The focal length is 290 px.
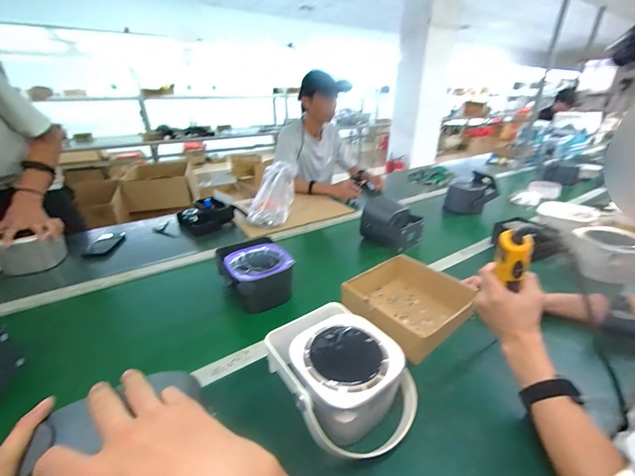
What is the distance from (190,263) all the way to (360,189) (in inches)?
30.16

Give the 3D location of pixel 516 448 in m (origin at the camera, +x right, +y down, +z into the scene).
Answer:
(0.263, 0.278, 0.380)

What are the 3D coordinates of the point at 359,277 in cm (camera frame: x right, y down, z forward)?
(9.4, 8.9, 64.5)

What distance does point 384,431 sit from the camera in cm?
40.6

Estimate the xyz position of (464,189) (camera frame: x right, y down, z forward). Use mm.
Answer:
(599, -196, 1170)

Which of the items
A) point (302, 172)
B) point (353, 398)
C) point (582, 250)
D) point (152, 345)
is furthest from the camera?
point (302, 172)

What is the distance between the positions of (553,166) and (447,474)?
5.384ft

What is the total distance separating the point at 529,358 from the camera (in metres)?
0.407

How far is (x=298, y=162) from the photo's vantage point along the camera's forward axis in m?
1.481

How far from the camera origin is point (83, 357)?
601 mm

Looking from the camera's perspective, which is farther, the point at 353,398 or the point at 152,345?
the point at 152,345

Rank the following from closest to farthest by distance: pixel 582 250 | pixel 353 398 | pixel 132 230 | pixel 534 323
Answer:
pixel 353 398
pixel 534 323
pixel 582 250
pixel 132 230

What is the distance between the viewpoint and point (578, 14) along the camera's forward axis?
1.332 m

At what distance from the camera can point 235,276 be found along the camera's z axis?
0.620 m

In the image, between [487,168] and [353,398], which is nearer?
[353,398]

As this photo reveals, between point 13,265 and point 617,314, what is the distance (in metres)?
1.413

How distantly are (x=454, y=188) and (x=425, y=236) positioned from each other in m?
0.235

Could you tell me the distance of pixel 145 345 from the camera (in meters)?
0.640

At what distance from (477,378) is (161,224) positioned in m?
1.054

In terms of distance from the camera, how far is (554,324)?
579 mm

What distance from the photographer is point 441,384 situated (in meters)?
0.465

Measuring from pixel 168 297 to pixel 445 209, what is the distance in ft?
3.557

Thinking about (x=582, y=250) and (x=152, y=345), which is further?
(x=582, y=250)
